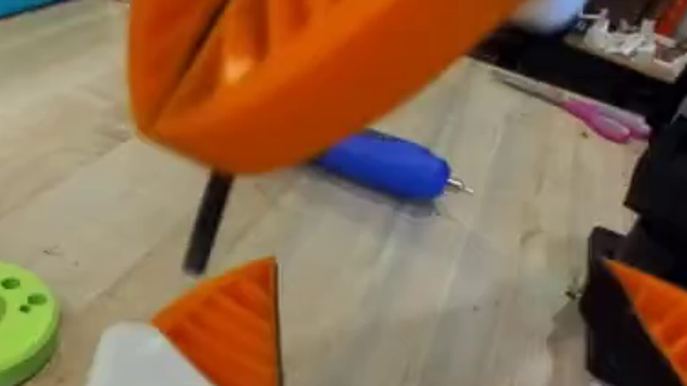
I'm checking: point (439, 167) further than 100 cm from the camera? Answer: No
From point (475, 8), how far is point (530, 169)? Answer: ~62.9 cm
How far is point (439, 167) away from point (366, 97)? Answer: ~46.2 cm
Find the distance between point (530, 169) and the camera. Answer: ~70.1 cm
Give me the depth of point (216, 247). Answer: ~45.0 cm
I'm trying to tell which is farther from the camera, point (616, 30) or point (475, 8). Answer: Point (616, 30)
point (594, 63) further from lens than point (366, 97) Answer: Yes
